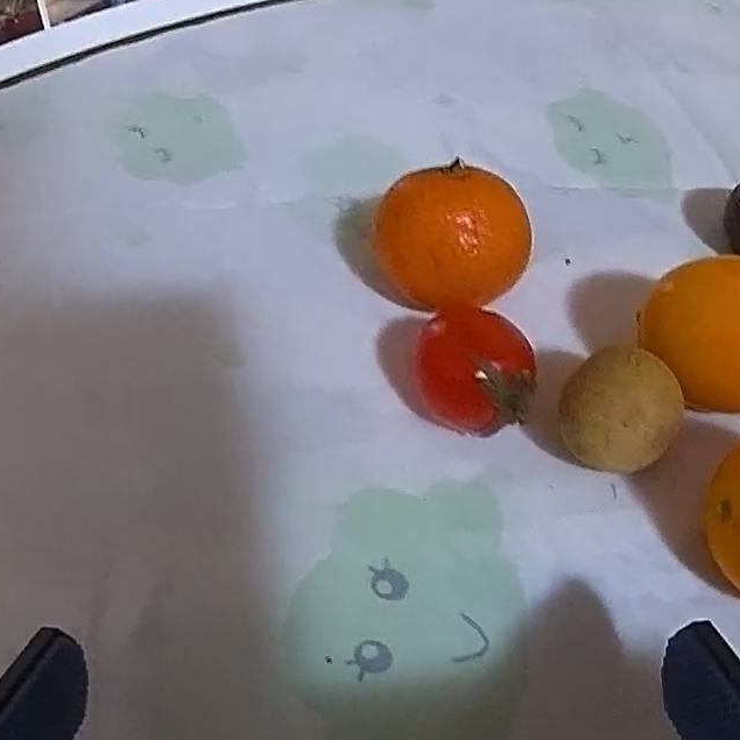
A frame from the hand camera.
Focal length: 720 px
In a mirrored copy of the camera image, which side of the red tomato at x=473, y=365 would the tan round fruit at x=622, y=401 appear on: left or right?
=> left
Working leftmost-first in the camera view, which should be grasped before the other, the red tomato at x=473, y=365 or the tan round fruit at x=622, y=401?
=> the red tomato
